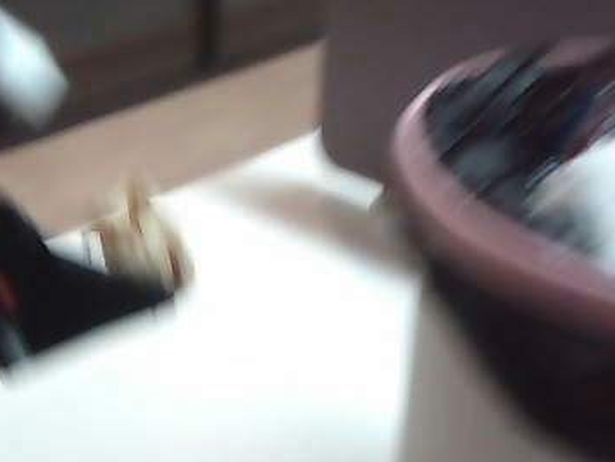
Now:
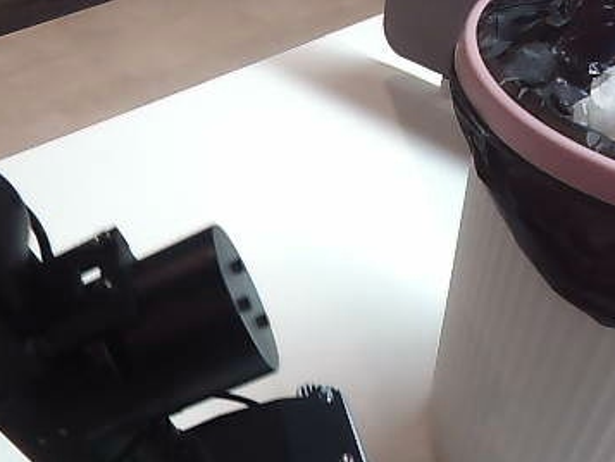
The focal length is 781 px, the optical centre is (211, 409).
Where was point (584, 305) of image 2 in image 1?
[557, 443]
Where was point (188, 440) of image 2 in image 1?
moved
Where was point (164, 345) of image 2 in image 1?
moved
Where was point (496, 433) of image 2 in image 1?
out of view
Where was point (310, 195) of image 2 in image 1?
[253, 316]
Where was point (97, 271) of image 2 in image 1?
moved
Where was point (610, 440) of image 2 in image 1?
out of view
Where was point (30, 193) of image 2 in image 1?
out of view
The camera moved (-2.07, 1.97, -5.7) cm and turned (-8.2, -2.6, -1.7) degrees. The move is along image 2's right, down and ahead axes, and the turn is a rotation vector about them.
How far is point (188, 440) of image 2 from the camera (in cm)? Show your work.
Match in image 1: it moved, so can't triangulate
Estimated depth ≈ 34.5 cm
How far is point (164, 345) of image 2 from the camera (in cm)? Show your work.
Match in image 1: it moved, so can't triangulate
Estimated depth ≈ 27.1 cm
